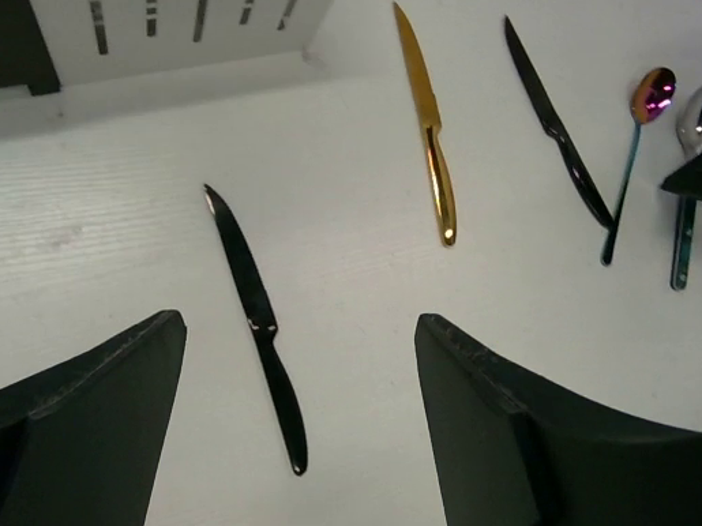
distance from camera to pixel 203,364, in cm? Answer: 36.1
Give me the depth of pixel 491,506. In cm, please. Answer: 8.7
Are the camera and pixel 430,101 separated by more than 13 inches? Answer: yep
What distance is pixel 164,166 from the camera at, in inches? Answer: 14.6
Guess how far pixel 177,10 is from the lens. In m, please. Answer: 0.315
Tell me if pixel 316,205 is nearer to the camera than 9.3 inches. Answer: nope
